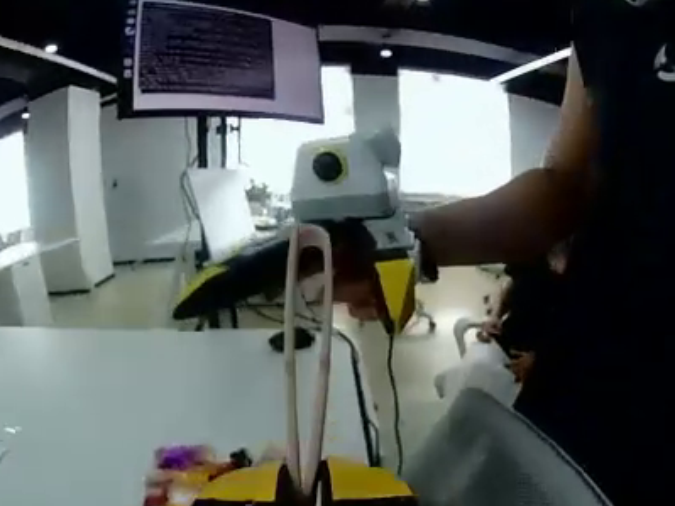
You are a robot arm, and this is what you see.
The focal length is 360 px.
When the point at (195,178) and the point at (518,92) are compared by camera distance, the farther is the point at (518,92).
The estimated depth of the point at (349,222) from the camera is 0.266 meters.
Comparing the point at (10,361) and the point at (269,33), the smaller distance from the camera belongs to the point at (10,361).
